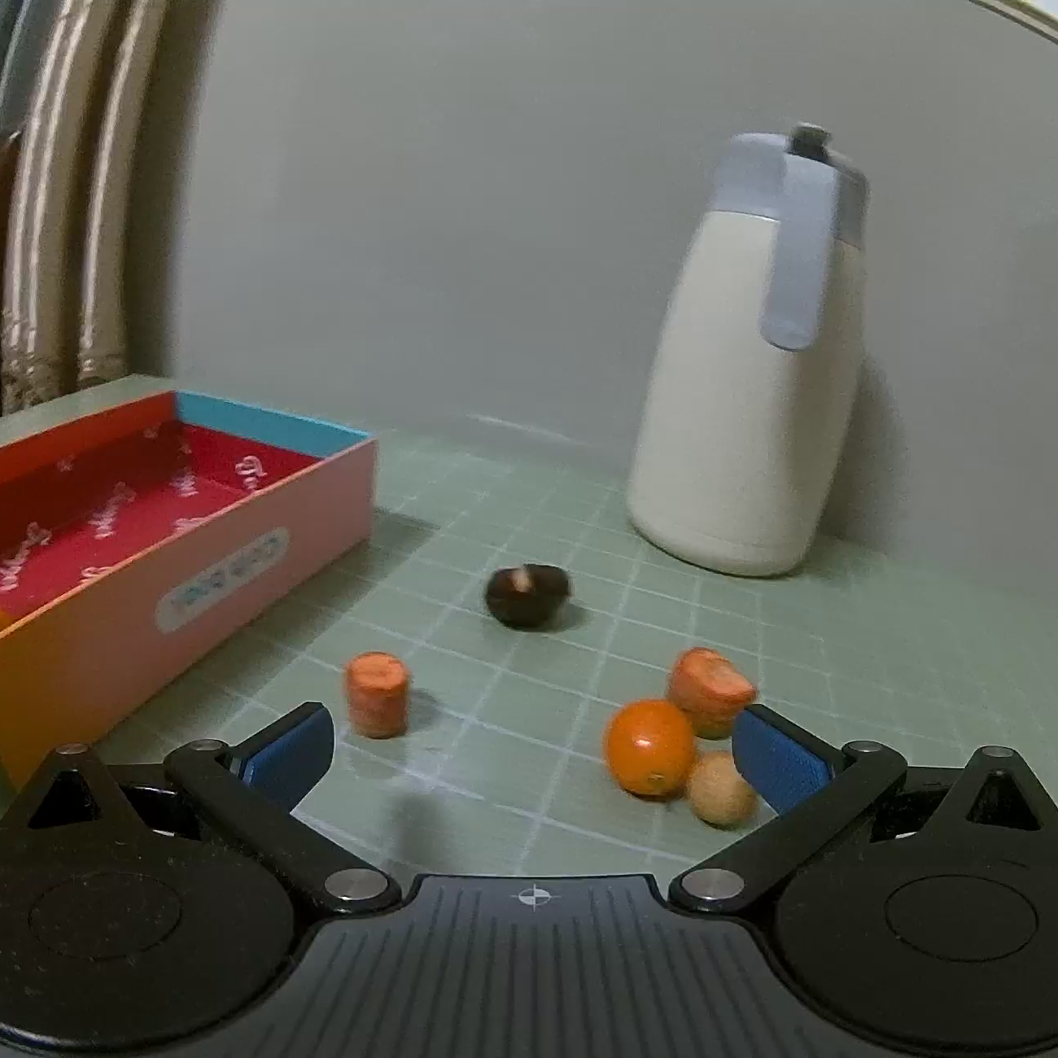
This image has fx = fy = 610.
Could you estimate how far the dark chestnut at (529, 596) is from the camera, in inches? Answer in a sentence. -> The dark chestnut at (529, 596) appears at a camera distance of 10 in.
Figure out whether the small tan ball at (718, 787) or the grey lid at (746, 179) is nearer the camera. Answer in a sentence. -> Of the two, the grey lid at (746, 179) and the small tan ball at (718, 787), the one nearest the camera is the small tan ball.
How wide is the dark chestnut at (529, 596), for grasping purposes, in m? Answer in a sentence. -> The span of the dark chestnut at (529, 596) from edge to edge is 0.04 m.
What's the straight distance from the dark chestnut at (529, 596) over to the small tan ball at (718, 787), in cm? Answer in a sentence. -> Measured in 3D, the distance from the dark chestnut at (529, 596) to the small tan ball at (718, 787) is 12 cm.
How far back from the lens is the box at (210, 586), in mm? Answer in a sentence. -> Along the camera's viewing axis, the box at (210, 586) is 211 mm out.
